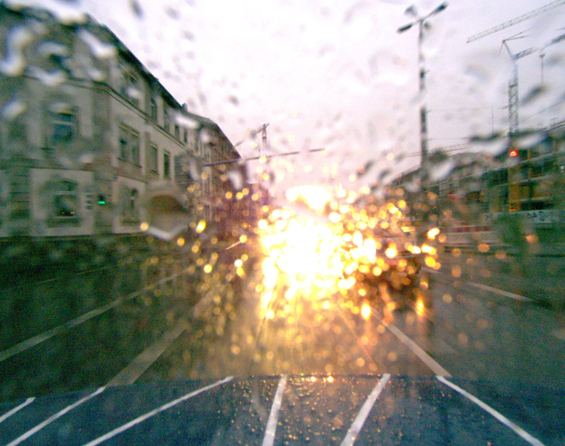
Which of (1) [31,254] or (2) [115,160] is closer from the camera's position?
(1) [31,254]

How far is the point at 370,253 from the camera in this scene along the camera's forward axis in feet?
27.4

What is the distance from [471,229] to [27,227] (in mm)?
21153

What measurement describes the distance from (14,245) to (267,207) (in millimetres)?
58946

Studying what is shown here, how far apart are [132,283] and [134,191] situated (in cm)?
587

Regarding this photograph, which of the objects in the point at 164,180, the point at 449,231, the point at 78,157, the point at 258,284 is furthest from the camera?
the point at 164,180

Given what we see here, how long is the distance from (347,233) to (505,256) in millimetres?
6484

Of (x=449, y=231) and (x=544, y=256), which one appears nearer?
(x=544, y=256)

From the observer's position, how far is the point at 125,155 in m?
18.8

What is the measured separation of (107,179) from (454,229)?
1811 centimetres

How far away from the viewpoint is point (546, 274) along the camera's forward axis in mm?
12030

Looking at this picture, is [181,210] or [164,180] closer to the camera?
[164,180]

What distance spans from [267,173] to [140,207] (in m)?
56.8

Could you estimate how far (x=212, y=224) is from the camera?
38.9 meters

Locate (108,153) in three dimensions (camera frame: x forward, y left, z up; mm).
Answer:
(17180, 9782, 3918)

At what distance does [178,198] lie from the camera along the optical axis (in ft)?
90.2

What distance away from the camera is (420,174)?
51.4 feet

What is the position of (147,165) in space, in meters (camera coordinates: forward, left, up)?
(21.26, 9.42, 4.05)

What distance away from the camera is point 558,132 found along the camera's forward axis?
165 feet

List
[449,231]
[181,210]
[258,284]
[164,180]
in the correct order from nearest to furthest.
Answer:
[258,284] < [449,231] < [164,180] < [181,210]

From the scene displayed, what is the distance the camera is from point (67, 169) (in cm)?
1567

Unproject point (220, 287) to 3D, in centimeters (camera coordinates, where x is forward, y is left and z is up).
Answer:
(812, 166, -173)

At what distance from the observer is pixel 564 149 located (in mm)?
49700
